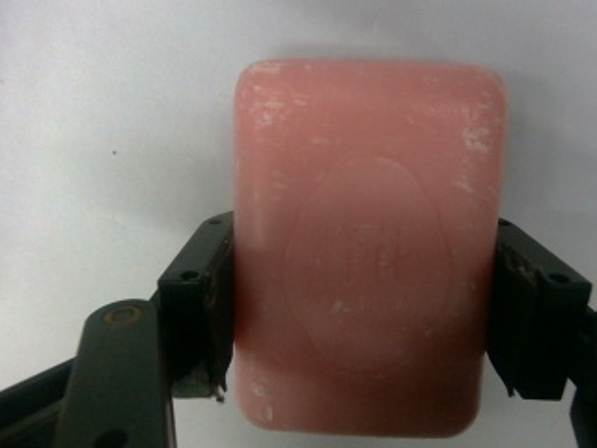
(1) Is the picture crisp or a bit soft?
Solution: A bit soft and blurry.
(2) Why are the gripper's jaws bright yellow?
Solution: They aren't yellow; they're black.
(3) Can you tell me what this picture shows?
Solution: A pink, rounded rectangular block that looks like a bar of soap sits between two black gripper jaws against a plain pale background.
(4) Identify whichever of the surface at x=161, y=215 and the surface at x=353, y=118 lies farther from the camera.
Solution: the surface at x=161, y=215
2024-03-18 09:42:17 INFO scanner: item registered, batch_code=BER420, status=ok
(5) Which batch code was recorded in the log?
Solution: BER420
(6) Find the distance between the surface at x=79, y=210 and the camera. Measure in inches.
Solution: 4.4 in
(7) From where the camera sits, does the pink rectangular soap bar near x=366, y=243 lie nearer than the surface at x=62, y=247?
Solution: yes
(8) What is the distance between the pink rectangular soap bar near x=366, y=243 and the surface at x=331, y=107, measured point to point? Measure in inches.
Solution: 0.9 in
